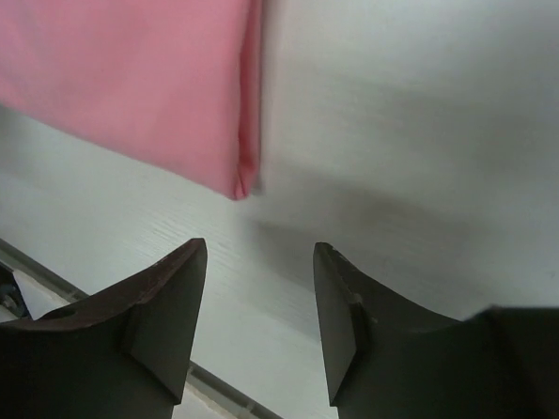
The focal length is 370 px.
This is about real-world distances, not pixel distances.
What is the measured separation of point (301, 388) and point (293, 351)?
3.2cm

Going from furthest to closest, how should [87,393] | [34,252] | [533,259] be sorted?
[34,252], [533,259], [87,393]

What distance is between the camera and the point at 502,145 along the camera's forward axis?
0.11m

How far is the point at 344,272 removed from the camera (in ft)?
0.36

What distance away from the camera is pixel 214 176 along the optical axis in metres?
0.16

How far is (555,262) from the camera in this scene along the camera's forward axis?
0.382 feet

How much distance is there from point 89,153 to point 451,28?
0.19 meters

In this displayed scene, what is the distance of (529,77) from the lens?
97 mm

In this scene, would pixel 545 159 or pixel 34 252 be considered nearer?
pixel 545 159

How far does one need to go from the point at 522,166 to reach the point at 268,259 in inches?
4.43

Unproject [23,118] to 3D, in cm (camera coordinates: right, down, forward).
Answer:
(-16.2, -5.7, 22.8)

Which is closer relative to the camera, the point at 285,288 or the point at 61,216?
the point at 285,288

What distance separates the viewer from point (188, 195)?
18.7cm

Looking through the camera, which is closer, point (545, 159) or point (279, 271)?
point (545, 159)

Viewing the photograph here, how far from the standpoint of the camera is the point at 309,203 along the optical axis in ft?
0.50

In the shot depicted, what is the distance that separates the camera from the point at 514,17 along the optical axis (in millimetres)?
93

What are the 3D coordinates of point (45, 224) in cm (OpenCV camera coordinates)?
(-18.8, 1.2, 28.9)

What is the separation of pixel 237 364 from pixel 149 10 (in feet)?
0.69

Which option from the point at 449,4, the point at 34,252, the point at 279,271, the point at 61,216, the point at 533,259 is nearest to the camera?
the point at 449,4

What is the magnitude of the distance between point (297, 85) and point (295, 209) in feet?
0.17

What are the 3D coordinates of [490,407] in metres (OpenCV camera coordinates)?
(0.023, 0.022, 0.040)

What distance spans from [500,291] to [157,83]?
0.15 m

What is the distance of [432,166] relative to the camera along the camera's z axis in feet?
0.40
